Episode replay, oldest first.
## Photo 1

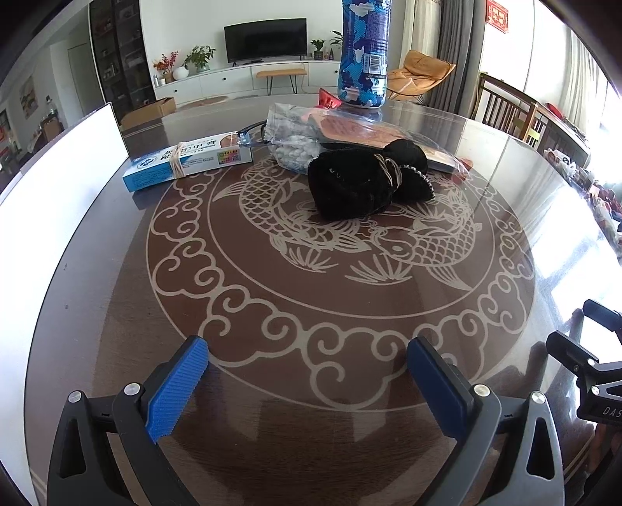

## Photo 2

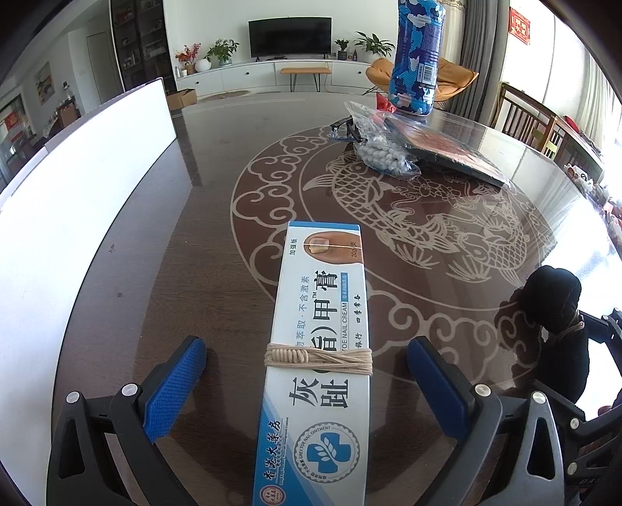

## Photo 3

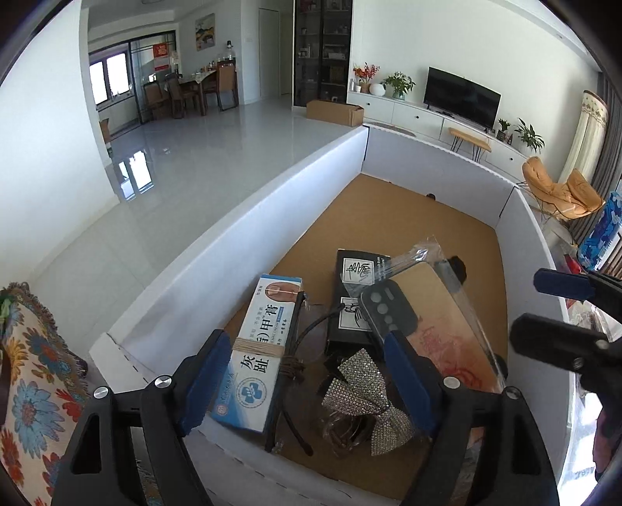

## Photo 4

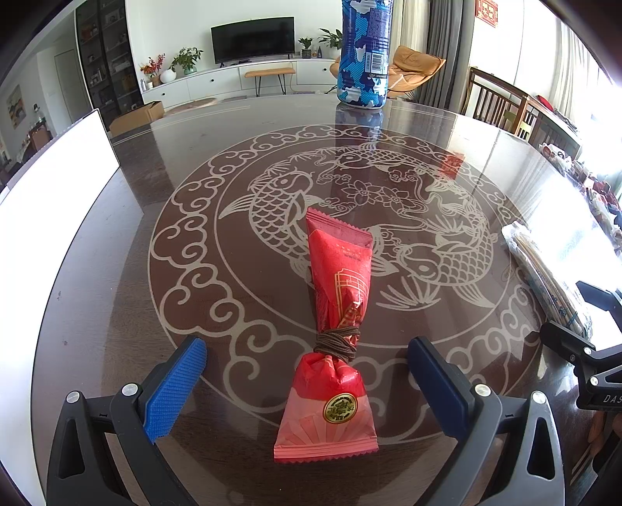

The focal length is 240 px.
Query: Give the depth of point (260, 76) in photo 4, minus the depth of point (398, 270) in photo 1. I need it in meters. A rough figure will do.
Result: 1.71 m
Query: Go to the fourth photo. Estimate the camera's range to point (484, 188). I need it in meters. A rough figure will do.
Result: about 0.23 m
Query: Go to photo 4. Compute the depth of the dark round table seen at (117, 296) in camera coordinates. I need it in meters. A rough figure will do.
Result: about 0.14 m
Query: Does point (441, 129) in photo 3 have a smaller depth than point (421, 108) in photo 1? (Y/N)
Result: N
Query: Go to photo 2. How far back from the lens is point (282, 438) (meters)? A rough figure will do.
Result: about 0.07 m
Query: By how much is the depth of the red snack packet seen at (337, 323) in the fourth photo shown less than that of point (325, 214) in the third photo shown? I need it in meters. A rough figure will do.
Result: 0.23 m
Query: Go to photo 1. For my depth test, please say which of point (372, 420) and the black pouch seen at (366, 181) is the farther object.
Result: the black pouch seen at (366, 181)
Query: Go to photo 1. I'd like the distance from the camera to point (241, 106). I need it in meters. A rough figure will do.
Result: about 0.38 m
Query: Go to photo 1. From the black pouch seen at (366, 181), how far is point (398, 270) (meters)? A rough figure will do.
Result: about 0.07 m
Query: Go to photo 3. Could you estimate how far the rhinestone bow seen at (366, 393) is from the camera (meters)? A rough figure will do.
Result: about 0.12 m
